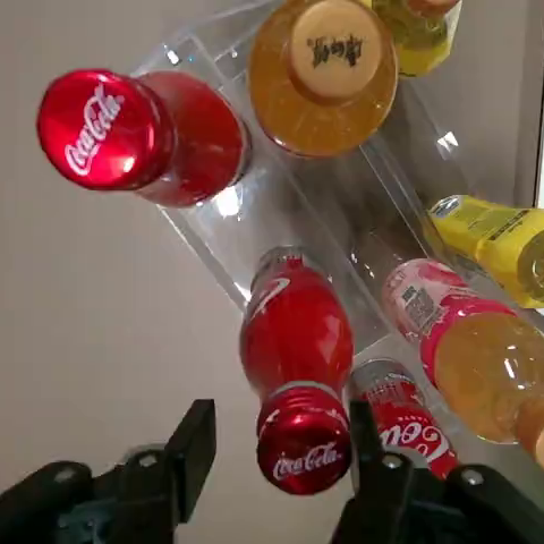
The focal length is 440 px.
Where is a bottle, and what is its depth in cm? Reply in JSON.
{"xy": [323, 65], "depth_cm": 13.7}
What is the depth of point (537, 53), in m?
0.41
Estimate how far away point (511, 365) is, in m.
0.22
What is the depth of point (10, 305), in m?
0.44
